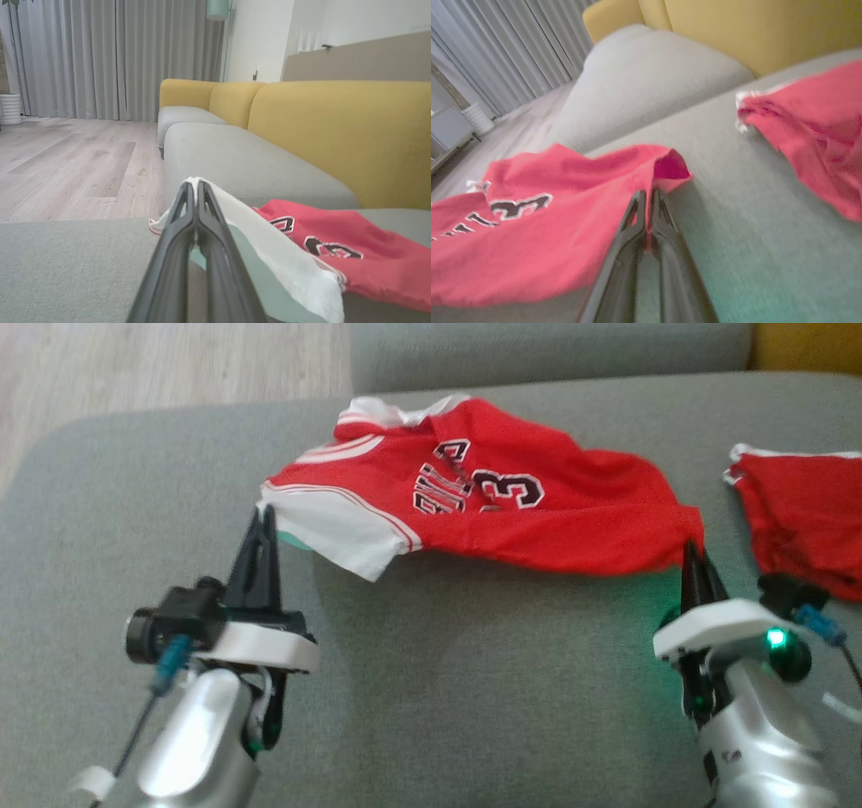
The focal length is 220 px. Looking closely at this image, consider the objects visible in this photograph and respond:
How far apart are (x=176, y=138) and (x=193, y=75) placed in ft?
8.70

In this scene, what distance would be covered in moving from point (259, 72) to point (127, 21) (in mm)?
2133

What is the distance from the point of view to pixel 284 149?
3.862ft

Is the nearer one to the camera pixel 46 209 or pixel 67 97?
pixel 46 209

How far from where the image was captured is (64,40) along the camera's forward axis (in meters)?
2.85

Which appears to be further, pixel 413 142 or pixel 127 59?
pixel 127 59

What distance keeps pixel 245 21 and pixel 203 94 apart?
94.3cm

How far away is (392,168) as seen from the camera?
26.41 inches

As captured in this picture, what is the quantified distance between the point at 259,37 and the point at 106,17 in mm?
2189

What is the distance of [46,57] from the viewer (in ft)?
9.31

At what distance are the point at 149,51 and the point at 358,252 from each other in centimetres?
356.7

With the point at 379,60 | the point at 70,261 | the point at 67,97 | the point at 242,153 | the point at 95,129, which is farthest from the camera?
the point at 67,97

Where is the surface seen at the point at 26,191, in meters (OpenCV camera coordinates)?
(-1.009, 0.163, 1.054)

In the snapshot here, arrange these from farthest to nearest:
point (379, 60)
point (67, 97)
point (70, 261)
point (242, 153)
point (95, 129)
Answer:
point (67, 97) > point (95, 129) > point (379, 60) > point (242, 153) > point (70, 261)

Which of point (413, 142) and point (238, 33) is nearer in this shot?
point (413, 142)

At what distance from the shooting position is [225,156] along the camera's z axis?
2.619 ft

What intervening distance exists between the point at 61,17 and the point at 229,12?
2.29 metres

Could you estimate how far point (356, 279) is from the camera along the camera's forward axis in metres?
0.19

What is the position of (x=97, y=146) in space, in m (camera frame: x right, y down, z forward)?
(-1.093, -0.147, 1.948)

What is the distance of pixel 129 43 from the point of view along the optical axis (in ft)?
10.11

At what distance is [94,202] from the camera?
41.78 inches

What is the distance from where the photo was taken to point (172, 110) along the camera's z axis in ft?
7.05

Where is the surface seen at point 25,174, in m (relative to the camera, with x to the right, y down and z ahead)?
(-1.189, 0.083, 1.234)
